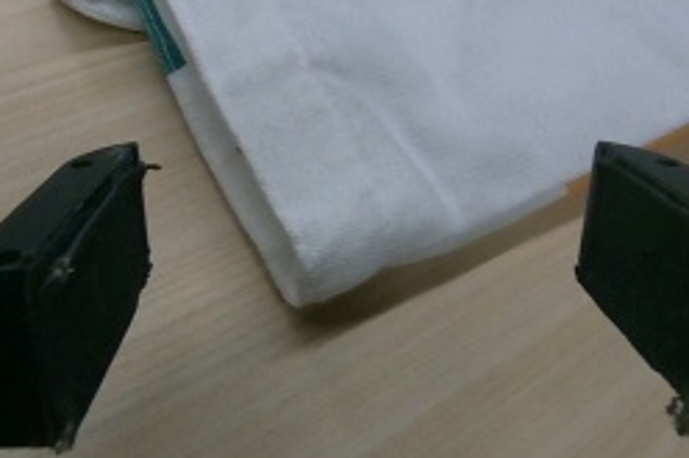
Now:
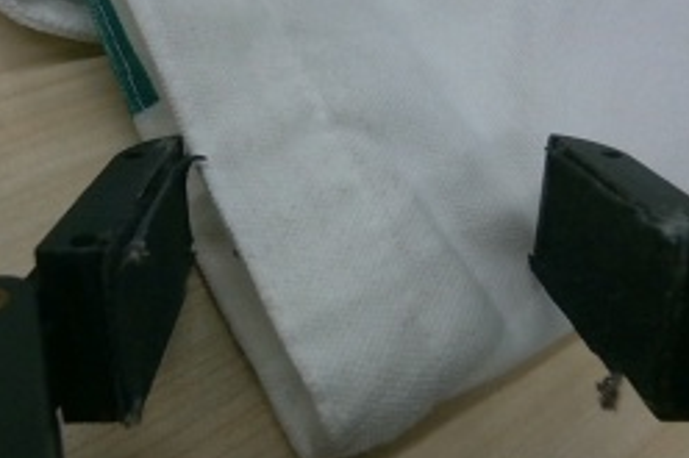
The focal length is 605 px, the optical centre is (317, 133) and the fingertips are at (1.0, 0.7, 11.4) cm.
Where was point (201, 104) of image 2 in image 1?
[215, 55]
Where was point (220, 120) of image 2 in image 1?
[228, 66]
